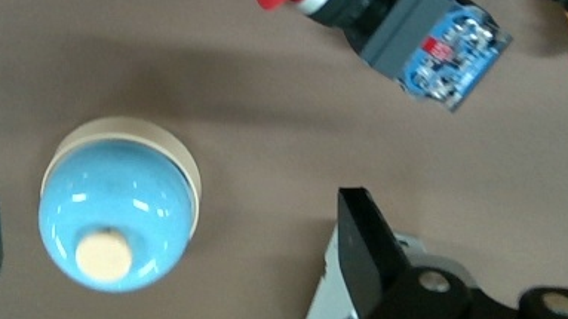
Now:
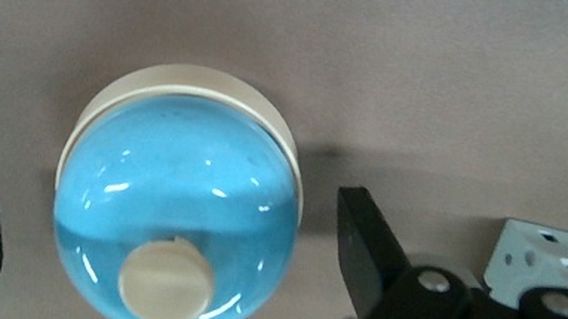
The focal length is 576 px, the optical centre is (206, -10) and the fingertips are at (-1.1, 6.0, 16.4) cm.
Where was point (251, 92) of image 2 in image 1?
[169, 138]
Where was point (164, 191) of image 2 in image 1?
[106, 202]
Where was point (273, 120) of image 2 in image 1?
[182, 158]
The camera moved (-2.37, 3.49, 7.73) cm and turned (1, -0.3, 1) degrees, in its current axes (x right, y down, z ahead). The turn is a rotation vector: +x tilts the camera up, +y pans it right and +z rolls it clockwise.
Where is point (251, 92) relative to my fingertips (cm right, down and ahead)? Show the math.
In image 1: (169, 138)
Lens distortion: small
With the camera's turn undone = (169, 138) rotated by (-1, 0.3, -1) degrees = (175, 149)
Parallax in x = 175 - 251 = -76 px
Pixels from centre = 175 - 206 = -31 px
Depth = (focal length · move right - pixels from centre · move ahead) / parallax = (576 · (-2.37) - (-31) · 7.73) / (-76) = (-1365.12 - (-239.63)) / (-76) = -1125.49 / (-76) = 14.8 cm
Right of the camera = (x - centre x) · depth / focal length = (251 - 206) · 14.8 / 576 = 1.2 cm
Down from the camera = (y - centre y) · depth / focal length = (92 - (-10)) · 14.8 / 576 = 2.6 cm
Offset = (right, down, depth) - fingertips = (1.2, 2.6, 14.8) - (-1.1, 6.0, 16.4) = (2.3, -3.4, -1.6) cm
Between the fingers? no
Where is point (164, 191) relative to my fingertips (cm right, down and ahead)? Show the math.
In image 1: (106, 202)
Lens distortion: small
With the camera's turn undone = (106, 202) rotated by (-1, 0.3, -1) degrees = (112, 215)
Parallax in x = 112 - 164 = -52 px
Pixels from centre = 112 - 206 = -94 px
Depth = (focal length · move right - pixels from centre · move ahead) / parallax = (576 · (-2.37) - (-94) · 7.73) / (-52) = (-1365.12 - (-726.62)) / (-52) = -638.5 / (-52) = 12.3 cm
Right of the camera = (x - centre x) · depth / focal length = (164 - 206) · 12.3 / 576 = -0.9 cm
Down from the camera = (y - centre y) · depth / focal length = (191 - (-10)) · 12.3 / 576 = 4.3 cm
Offset = (right, down, depth) - fingertips = (-0.9, 4.3, 12.3) - (-1.1, 6.0, 16.4) = (0.2, -1.7, -4.1) cm
Between the fingers? no
